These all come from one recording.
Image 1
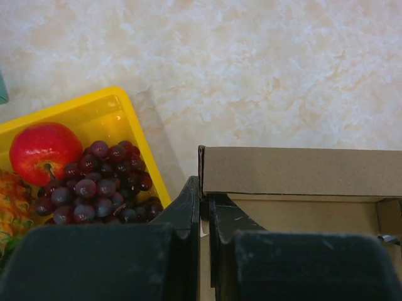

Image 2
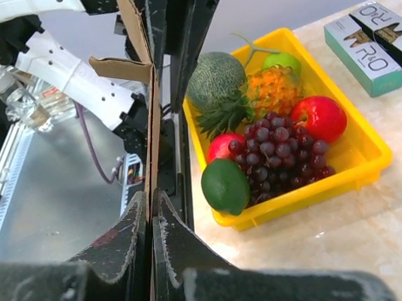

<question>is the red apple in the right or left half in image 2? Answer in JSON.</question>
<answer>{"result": "right"}</answer>
